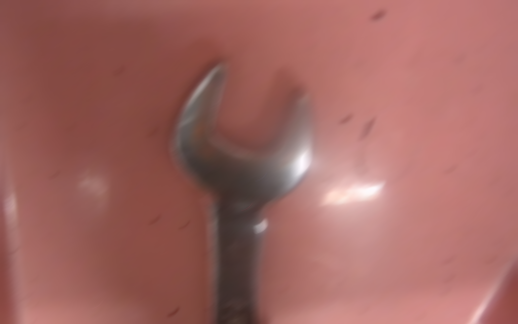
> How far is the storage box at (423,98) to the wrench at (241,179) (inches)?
approx 1.6 inches
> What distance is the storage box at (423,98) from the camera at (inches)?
About 2.6 inches from the camera.
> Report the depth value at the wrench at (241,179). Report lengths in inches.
The depth is 2.8 inches.
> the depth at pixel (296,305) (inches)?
Estimated at 3.6 inches.
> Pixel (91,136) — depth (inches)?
2.7 inches from the camera.
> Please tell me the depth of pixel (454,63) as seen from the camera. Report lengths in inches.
About 2.5 inches from the camera.
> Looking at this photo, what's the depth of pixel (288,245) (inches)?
3.2 inches from the camera.
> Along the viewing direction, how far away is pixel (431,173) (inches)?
Its depth is about 2.9 inches.
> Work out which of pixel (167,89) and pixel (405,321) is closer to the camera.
Pixel (167,89) sits closer.
